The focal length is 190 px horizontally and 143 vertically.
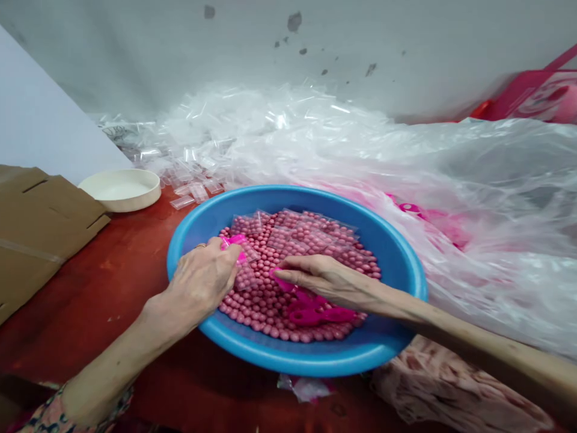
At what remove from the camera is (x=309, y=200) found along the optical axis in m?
0.368

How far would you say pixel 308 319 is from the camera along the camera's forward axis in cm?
25.9

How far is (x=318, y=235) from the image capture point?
339 millimetres

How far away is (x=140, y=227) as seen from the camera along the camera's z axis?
0.357 m

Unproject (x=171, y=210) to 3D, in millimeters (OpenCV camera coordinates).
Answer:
(-284, -18, 410)

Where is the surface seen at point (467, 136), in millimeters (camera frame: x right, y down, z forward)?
(244, -152, 337)

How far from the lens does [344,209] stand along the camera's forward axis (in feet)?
1.164

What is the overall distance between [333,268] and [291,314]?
0.122 meters

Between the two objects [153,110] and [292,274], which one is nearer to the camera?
[292,274]

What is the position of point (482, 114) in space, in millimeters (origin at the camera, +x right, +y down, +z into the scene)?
(495, -360, 637)

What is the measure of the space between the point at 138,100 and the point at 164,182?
0.499 meters

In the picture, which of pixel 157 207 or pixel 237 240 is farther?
pixel 157 207

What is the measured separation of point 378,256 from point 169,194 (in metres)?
0.484

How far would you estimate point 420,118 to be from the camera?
0.671m

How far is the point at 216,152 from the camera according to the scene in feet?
1.600

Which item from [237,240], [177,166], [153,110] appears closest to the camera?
[237,240]

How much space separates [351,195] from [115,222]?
0.499m

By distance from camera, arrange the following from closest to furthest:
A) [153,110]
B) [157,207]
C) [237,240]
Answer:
[237,240] < [157,207] < [153,110]

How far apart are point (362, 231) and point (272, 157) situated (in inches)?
9.37

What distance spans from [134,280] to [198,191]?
29.6 centimetres

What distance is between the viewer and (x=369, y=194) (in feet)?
1.156

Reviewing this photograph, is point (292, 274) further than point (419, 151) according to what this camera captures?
No

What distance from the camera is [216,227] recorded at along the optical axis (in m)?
0.334
